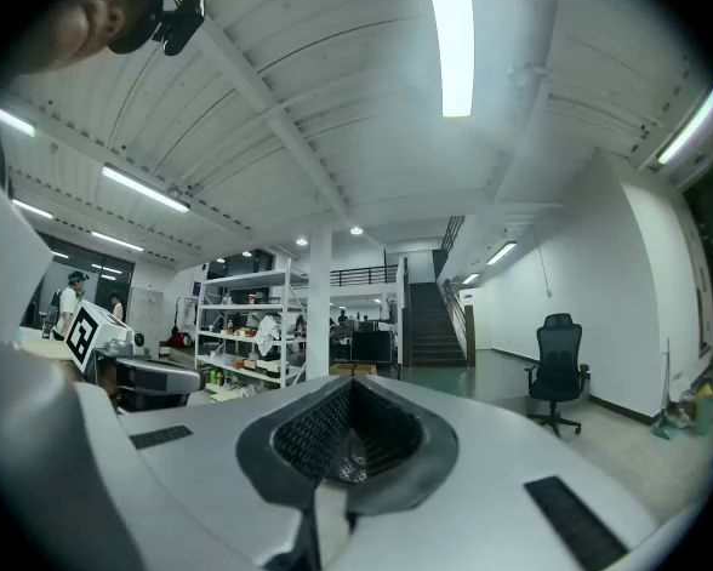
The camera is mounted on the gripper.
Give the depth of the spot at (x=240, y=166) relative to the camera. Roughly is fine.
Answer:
1.7 m
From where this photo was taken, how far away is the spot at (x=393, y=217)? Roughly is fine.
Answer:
2.4 m
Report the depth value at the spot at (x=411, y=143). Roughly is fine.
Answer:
1.5 m
